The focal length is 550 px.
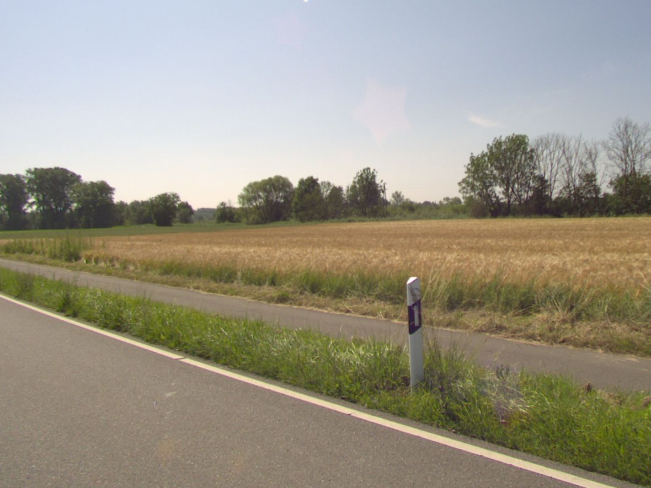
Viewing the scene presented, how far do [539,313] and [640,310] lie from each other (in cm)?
165

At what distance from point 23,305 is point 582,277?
11571 mm

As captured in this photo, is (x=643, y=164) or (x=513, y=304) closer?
(x=513, y=304)

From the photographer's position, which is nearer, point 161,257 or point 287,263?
point 287,263

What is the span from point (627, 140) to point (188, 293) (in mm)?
73909

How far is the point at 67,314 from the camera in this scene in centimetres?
1054

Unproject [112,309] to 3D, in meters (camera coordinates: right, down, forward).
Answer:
(-3.49, 1.05, 9.51)

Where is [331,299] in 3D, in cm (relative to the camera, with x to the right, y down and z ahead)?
(17, 120, 1239)

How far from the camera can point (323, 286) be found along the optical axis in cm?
1314

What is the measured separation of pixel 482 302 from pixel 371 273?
3.27 meters

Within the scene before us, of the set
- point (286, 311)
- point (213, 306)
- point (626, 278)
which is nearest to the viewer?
point (626, 278)

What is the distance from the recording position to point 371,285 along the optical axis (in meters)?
12.1

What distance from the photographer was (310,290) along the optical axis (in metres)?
13.1

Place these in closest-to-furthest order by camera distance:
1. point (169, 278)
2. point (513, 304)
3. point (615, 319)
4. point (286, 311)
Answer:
point (615, 319), point (513, 304), point (286, 311), point (169, 278)

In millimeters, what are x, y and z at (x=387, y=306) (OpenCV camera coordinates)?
(1270, 1233, 11184)

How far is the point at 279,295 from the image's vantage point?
12.6 m

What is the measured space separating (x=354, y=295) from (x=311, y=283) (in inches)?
56.6

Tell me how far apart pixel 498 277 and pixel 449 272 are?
5.93 ft

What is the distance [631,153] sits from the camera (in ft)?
235

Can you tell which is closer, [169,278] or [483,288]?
[483,288]

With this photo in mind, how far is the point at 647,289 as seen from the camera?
8.37 metres

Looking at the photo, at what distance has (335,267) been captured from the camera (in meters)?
14.2

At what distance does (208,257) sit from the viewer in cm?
2192
